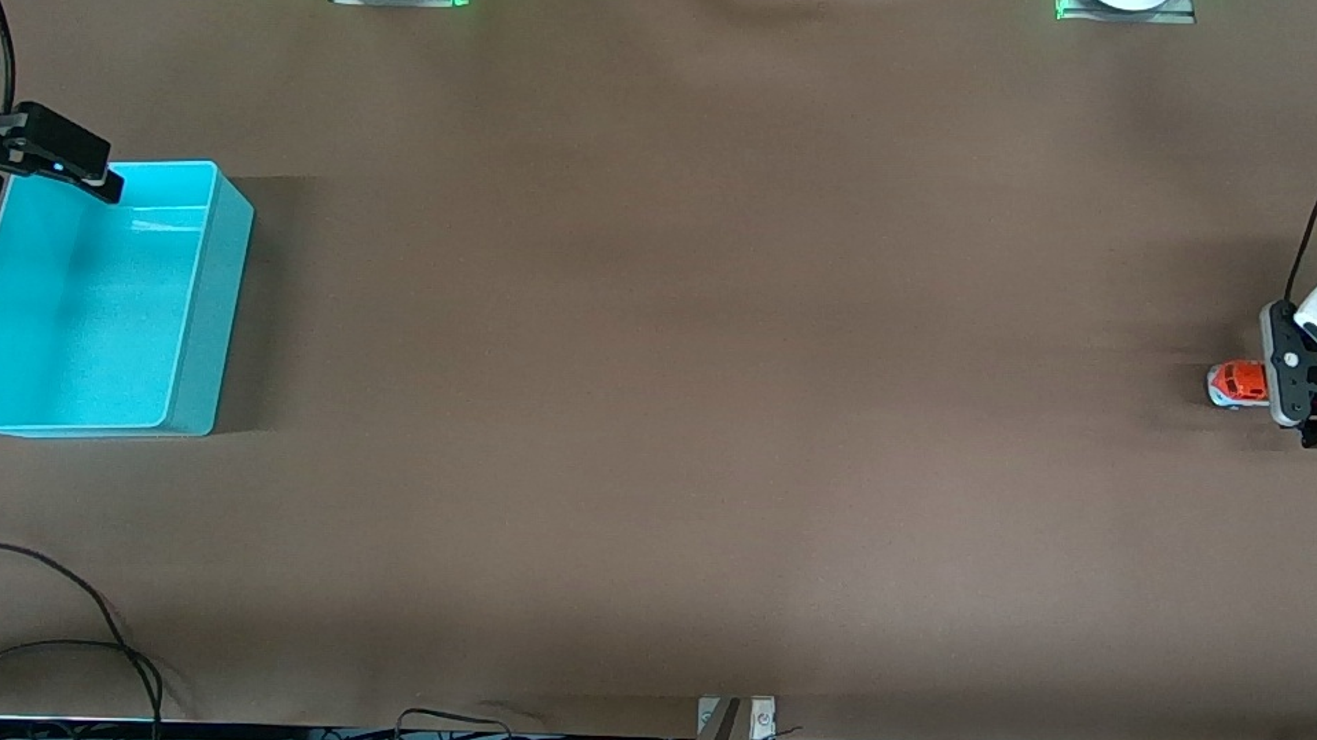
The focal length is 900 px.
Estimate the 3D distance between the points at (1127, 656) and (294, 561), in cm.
93.2
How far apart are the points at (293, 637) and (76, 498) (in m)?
0.316
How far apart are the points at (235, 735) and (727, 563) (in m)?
0.563
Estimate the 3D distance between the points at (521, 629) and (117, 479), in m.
0.512
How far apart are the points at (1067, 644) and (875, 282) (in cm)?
46.5
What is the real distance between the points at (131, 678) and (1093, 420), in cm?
111.8
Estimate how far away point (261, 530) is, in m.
1.027
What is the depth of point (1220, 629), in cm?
99.2
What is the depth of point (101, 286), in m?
1.120
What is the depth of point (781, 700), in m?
0.964
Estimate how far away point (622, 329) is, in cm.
110.0
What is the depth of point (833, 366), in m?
1.083
